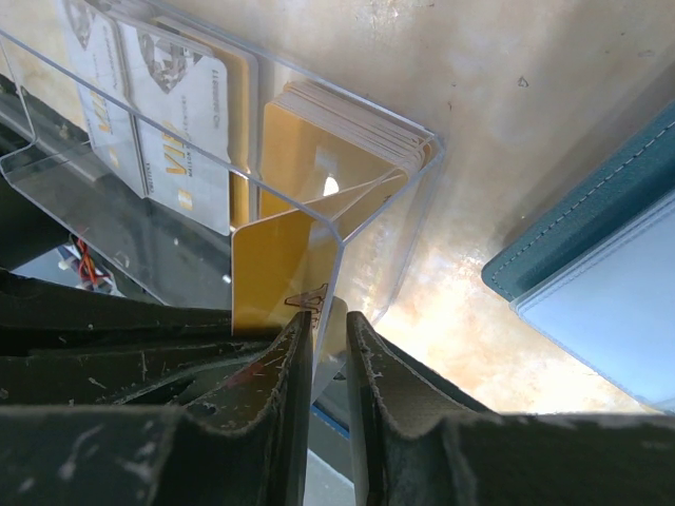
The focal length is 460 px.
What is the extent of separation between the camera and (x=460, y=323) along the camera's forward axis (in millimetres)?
187

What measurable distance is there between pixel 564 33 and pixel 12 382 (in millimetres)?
147

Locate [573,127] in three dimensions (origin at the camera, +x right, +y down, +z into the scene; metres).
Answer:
(0.064, -0.034, 0.123)

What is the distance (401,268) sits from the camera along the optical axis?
0.618 feet

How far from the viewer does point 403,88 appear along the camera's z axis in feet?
0.479

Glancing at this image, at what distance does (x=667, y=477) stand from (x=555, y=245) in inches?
4.35

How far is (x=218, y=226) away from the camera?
22.6 cm

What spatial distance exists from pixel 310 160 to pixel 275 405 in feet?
0.308

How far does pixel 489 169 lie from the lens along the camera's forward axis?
144 mm

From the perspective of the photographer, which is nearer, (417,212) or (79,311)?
(79,311)

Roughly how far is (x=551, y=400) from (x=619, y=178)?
0.104 meters

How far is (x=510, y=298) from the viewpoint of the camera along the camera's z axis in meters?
0.152

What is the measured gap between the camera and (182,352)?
122 mm

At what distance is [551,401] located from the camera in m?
0.180

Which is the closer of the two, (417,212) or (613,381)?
(613,381)

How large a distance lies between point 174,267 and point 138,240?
0.073 feet

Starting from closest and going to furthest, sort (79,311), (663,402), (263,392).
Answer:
(263,392), (79,311), (663,402)

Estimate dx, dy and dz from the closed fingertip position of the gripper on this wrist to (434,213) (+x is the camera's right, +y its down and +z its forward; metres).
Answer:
(0.037, -0.036, 0.017)

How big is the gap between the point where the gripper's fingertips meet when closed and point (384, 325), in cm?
7.3

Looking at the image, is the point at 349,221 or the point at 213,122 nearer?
the point at 349,221

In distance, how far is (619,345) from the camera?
0.431ft

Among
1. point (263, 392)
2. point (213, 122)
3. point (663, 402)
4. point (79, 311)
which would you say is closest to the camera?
point (263, 392)

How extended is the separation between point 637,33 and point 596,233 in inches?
1.93

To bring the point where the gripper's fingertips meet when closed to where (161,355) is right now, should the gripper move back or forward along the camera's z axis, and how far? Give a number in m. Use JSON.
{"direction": "back", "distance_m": 0.031}

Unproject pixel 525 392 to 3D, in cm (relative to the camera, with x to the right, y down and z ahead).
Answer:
(7.7, 5.7, 18.5)

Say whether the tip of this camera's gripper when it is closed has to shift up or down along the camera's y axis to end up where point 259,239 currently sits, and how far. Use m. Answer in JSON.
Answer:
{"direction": "up", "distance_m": 0.025}

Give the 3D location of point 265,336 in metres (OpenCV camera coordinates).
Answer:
(-0.022, 0.025, 0.137)
